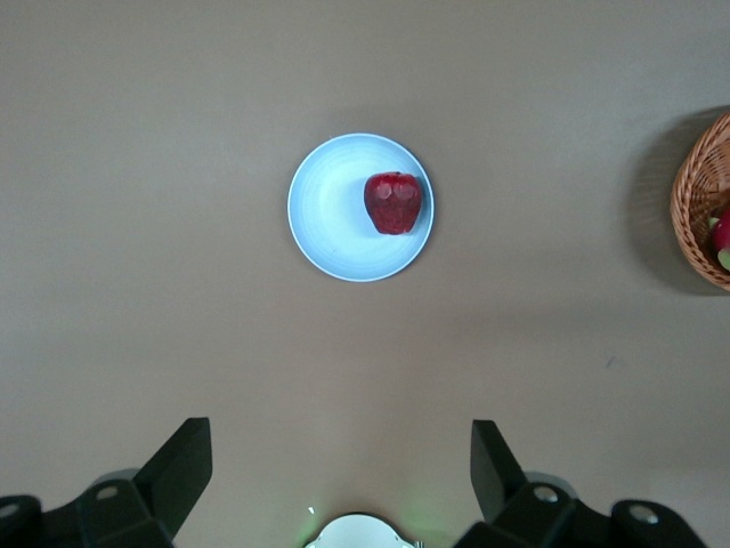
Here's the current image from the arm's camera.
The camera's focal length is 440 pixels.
(1) Relative to my fingertips, how far to the side is the apple at (394, 191)? Answer in centimeters.
Solution: 4.1 cm to the right
(2) Could you estimate how far the apple at (394, 191) is from the camera? Answer in centimeters.
Solution: 54.3 cm
